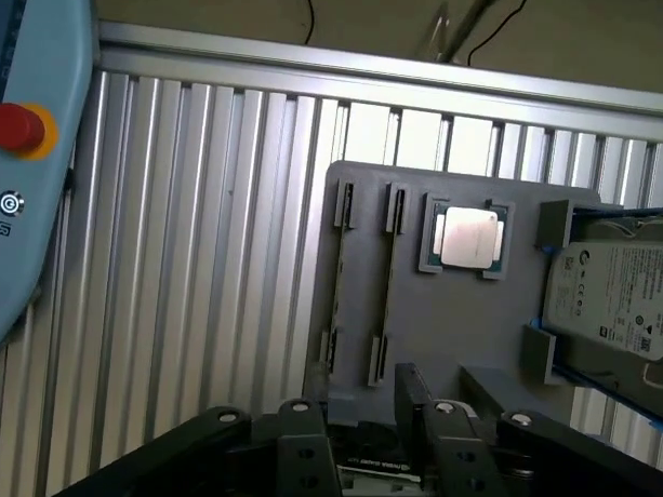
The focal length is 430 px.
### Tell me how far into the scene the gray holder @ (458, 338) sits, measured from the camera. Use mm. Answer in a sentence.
The z-distance from the camera to the gray holder @ (458, 338) is 323 mm.

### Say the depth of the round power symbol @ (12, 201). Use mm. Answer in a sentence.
Measured from the camera, the round power symbol @ (12, 201) is 278 mm away.

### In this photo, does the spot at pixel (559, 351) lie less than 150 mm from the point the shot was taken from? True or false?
false

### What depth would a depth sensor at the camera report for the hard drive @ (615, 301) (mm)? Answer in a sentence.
As far as I can tell, the hard drive @ (615, 301) is 244 mm from the camera.

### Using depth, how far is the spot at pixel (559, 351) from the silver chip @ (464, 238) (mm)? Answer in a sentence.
The distance from the spot at pixel (559, 351) to the silver chip @ (464, 238) is 101 mm.

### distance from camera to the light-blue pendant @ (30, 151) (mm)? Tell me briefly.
The scene depth at the light-blue pendant @ (30, 151) is 276 mm.

